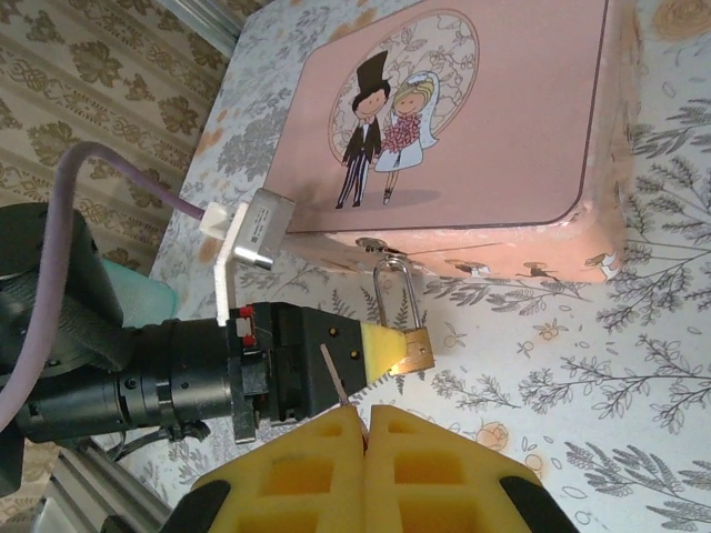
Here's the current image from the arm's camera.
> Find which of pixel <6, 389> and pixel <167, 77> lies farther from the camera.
Pixel <167, 77>
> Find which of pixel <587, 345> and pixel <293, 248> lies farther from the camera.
Pixel <293, 248>
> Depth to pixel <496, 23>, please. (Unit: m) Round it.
0.24 meters
